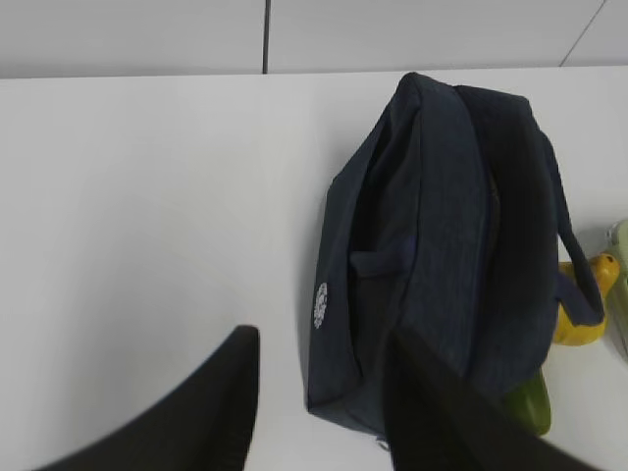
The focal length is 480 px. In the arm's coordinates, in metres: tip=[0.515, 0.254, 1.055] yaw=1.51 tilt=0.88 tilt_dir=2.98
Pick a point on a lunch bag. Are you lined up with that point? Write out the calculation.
Lunch bag: pixel (432, 245)
Spot straight below the gripper: (273, 447)
Gap right in the image ≈ 0.068 m
Gap up in the image ≈ 0.080 m
Image right, in the arm's axes = (cos(yaw), sin(yaw)) = (cos(1.51), sin(1.51)) = (0.061, 0.998)
Image up, in the arm's axes = (-sin(yaw), cos(yaw)) = (-0.998, 0.061)
Move = gap right · image right + gap up · image up = 0.068 · (0.061, 0.998) + 0.080 · (-0.998, 0.061) = (-0.076, 0.073) m
Goal = tip + move = (0.515, 0.254) + (-0.076, 0.073) = (0.439, 0.327) m
Distance to move = √((-0.076)² + 0.073²) = 0.105 m
Lined up (within 0.02 m)? 0.105 ≥ 0.02, so no
